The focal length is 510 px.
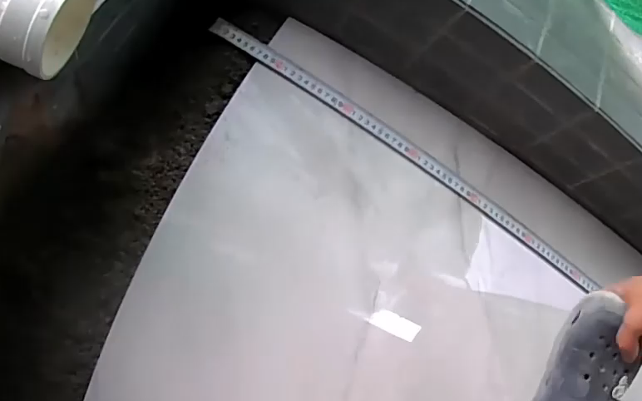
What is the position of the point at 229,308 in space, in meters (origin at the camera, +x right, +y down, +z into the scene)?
(-0.095, 0.107, 0.510)

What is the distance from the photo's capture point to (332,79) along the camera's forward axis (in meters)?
0.632

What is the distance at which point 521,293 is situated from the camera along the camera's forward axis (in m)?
0.622

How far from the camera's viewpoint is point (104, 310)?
1.568 feet

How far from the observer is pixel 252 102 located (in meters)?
0.585

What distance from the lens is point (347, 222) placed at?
582 mm

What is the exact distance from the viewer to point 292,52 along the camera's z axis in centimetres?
62.4

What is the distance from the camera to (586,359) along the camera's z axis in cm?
47.1

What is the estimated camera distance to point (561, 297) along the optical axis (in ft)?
2.086

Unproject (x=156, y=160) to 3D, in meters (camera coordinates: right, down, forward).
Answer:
(-0.183, -0.050, 0.549)

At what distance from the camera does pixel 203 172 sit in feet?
1.783
